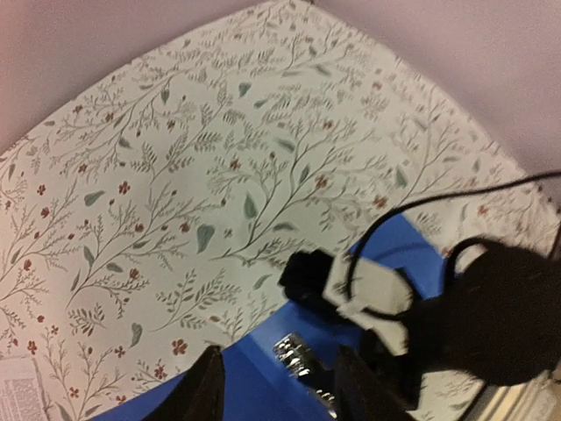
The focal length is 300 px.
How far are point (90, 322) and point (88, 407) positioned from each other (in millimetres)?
99

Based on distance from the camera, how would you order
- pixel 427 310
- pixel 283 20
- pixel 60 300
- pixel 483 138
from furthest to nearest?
1. pixel 283 20
2. pixel 483 138
3. pixel 60 300
4. pixel 427 310

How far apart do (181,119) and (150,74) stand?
127mm

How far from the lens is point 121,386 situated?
245 millimetres

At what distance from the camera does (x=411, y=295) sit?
0.213 m

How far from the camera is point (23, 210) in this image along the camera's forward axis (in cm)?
31.6

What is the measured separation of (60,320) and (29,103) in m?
0.345

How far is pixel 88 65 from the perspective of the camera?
1.281ft

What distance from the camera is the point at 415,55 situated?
1.545 feet

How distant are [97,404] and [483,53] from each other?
726 mm

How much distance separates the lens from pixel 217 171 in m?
0.352

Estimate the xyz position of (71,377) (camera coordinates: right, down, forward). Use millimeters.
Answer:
(-230, 191, 240)

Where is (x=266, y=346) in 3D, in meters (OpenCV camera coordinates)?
(-0.011, 0.139, 0.273)

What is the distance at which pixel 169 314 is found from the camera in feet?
0.924

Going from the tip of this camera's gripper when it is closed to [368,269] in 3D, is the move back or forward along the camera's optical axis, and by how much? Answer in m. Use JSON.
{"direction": "forward", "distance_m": 0.089}

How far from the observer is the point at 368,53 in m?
0.466

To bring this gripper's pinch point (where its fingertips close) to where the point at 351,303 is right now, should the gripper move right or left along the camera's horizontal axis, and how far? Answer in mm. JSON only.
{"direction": "right", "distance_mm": 41}

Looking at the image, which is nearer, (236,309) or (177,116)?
(236,309)

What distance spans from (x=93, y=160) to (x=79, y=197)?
5.6cm

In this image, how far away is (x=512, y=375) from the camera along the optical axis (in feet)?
0.245

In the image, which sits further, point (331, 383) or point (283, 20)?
point (283, 20)

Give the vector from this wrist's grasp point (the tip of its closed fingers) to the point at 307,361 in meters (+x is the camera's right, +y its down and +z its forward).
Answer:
(0.028, 0.099, 0.172)

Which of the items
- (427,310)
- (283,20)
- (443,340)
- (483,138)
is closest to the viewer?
(443,340)

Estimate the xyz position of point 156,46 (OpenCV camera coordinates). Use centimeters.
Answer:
(-22.2, -29.1, 46.3)

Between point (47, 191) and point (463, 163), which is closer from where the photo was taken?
point (47, 191)

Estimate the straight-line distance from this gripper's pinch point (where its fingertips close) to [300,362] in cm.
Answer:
19.9

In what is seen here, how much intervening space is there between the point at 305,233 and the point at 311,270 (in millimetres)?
148
